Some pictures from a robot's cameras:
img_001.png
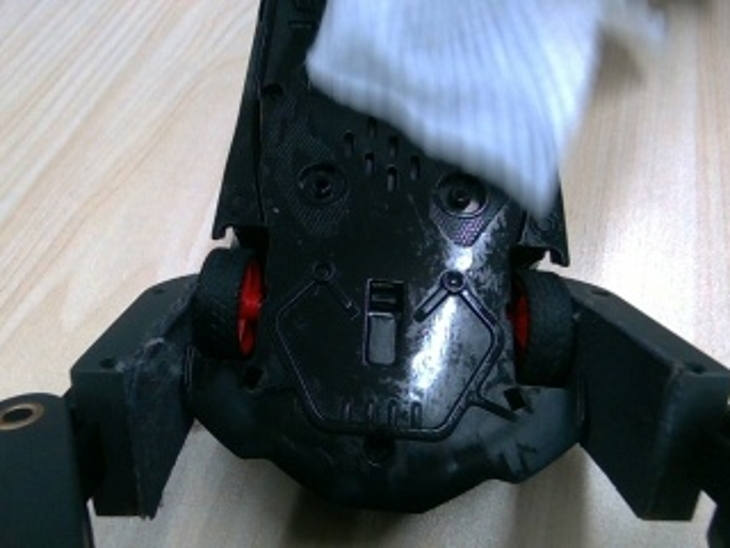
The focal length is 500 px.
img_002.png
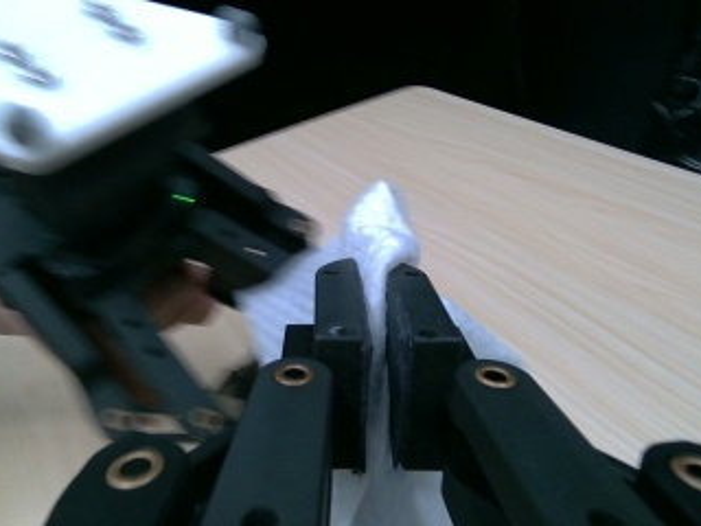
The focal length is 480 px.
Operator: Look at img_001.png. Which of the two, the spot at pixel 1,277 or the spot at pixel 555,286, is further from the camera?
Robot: The spot at pixel 1,277
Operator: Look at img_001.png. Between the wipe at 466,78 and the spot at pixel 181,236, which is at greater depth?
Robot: The spot at pixel 181,236
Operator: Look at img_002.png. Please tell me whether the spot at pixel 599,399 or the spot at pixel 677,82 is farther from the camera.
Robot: The spot at pixel 677,82
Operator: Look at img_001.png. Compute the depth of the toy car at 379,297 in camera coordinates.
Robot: Approx. 7.8 cm
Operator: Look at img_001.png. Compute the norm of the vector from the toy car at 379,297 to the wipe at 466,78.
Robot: Approx. 4.1 cm
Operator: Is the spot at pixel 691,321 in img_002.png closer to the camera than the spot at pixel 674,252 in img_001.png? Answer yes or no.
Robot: No
